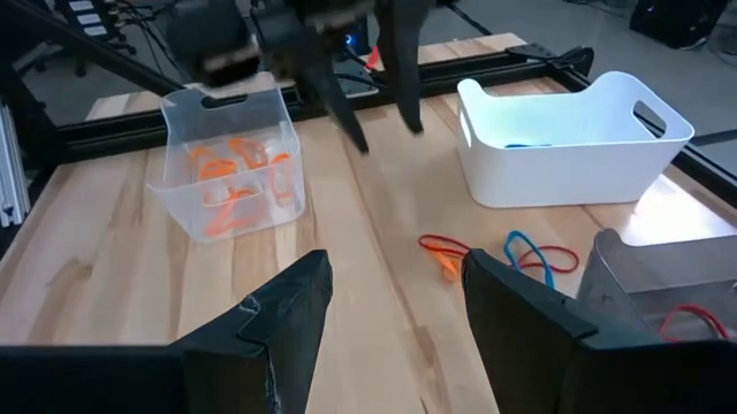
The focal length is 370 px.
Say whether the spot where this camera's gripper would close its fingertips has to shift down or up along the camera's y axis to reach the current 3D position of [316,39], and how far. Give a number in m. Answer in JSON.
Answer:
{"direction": "up", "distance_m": 0.106}

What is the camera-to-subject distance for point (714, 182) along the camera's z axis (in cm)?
38.4

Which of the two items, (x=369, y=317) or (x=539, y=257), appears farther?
(x=539, y=257)

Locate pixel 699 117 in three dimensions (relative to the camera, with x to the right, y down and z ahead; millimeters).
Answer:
(1733, -449, 1937)

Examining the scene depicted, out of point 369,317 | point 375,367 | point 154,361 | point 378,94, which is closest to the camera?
point 154,361

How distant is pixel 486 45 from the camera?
2.271 ft

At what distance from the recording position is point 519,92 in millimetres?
560

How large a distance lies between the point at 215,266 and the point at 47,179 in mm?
305

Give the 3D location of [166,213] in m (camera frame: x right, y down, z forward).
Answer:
(-0.223, 0.010, 0.413)

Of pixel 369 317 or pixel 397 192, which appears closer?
pixel 369 317

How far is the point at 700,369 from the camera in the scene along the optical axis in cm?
4.1

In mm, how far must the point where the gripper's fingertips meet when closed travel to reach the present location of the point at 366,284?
228

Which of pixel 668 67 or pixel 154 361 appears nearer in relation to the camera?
pixel 154 361

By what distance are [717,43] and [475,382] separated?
3411 mm

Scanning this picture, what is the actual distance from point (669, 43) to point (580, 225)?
123.27 inches

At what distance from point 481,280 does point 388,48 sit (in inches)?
6.91

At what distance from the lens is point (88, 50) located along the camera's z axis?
428 millimetres

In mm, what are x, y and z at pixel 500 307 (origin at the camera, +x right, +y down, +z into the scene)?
(29, 23, 83)

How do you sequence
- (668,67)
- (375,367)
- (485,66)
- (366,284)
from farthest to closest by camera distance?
1. (668,67)
2. (485,66)
3. (366,284)
4. (375,367)

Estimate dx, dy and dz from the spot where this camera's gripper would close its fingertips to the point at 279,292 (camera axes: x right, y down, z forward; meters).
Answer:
(-0.028, -0.001, -0.034)

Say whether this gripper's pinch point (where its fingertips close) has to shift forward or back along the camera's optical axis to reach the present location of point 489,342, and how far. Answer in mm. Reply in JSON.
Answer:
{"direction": "back", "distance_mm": 21}

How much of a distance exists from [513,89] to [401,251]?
0.361 meters

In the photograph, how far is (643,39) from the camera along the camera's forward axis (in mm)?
2671

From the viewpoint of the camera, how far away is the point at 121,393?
0.034m

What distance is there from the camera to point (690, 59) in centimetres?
240.3

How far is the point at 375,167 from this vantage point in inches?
17.77

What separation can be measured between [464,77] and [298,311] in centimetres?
56.8
